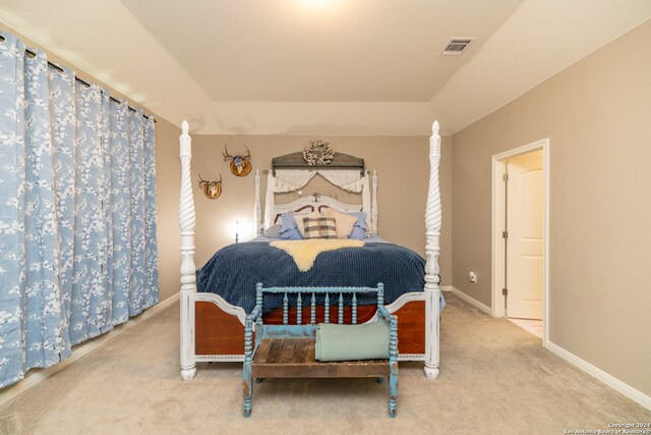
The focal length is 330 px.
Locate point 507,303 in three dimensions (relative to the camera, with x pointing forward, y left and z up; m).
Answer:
(3.77, -2.09, -0.98)

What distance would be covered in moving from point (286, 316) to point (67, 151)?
2.02 meters

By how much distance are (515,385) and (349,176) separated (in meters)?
3.30

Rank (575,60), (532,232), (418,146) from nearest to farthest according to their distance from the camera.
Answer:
(575,60), (532,232), (418,146)

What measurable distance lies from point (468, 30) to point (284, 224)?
2847 mm

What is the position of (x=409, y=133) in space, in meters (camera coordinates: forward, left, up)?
(4.98, -1.27, 1.27)

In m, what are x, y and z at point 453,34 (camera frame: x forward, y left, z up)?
(2.86, -1.11, 1.60)

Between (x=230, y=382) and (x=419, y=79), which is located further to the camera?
(x=419, y=79)

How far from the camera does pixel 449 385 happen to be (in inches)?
89.7

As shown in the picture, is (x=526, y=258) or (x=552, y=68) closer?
(x=552, y=68)

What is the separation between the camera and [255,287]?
2439mm

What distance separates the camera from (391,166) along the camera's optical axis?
500 cm

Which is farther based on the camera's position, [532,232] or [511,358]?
[532,232]

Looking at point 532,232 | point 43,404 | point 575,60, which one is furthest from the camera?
point 532,232

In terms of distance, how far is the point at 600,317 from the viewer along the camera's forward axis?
237 cm

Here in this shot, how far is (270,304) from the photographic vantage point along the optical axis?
242 cm

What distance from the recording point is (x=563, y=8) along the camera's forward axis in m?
2.28

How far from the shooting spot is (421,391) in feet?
7.23

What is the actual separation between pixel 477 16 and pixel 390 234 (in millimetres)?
3046

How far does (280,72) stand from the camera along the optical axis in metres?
3.64

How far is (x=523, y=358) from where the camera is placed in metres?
2.72

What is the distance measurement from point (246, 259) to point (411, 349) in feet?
4.57

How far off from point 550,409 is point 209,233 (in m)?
4.42
